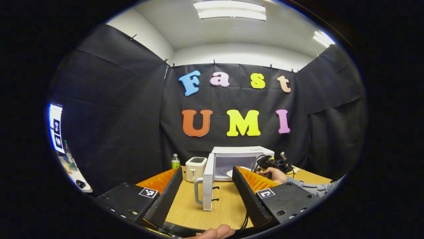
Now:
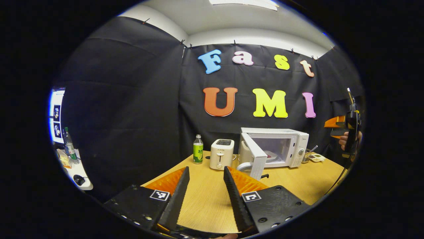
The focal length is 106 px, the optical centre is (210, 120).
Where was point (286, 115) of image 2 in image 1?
[258, 133]
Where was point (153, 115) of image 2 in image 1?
[137, 133]
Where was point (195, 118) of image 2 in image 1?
[174, 137]
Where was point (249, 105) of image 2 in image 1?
[223, 126]
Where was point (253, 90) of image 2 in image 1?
[228, 111]
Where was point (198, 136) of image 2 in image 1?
[175, 154]
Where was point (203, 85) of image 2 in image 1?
[182, 107]
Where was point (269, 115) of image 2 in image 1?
[242, 134]
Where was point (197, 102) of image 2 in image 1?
[177, 123]
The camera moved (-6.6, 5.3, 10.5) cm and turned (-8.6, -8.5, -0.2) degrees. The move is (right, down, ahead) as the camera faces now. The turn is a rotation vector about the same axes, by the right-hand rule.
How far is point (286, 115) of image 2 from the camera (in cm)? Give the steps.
Same point in image 1: (258, 133)
Lens distortion: too large to triangulate
Depth ~ 75.6 cm
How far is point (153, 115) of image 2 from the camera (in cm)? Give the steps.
Same point in image 1: (137, 133)
Lens distortion: too large to triangulate
Depth ~ 68.6 cm
